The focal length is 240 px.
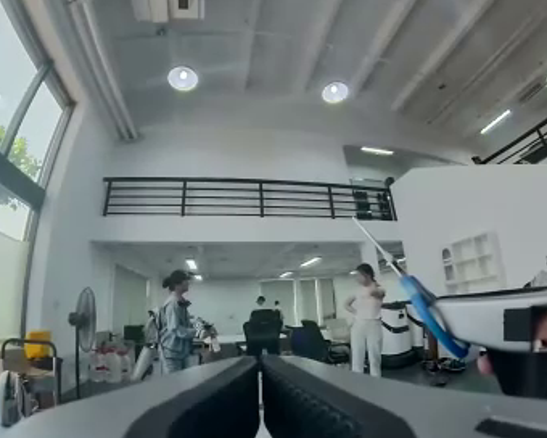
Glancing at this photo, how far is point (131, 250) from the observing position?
4.74m

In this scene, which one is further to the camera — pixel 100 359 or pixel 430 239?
pixel 430 239

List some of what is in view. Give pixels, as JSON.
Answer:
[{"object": "scissors", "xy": [423, 300]}]

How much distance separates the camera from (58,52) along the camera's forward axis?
2.29 m

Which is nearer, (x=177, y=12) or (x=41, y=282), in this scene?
(x=41, y=282)

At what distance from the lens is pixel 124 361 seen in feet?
10.01

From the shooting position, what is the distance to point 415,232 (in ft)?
14.49

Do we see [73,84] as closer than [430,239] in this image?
Yes

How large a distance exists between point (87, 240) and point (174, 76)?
3.20 meters

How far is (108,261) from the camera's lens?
4171mm

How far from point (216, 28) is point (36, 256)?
4.79 meters

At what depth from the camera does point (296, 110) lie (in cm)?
558.2

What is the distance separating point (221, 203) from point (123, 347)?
320.2cm

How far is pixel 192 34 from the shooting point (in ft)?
12.51

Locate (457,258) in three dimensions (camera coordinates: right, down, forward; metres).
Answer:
(2.994, 0.602, 3.426)

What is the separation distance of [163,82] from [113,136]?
5.205ft

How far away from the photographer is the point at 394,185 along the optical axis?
5059 mm

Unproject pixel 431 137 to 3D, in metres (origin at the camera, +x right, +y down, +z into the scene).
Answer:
(4.710, -2.434, 6.440)
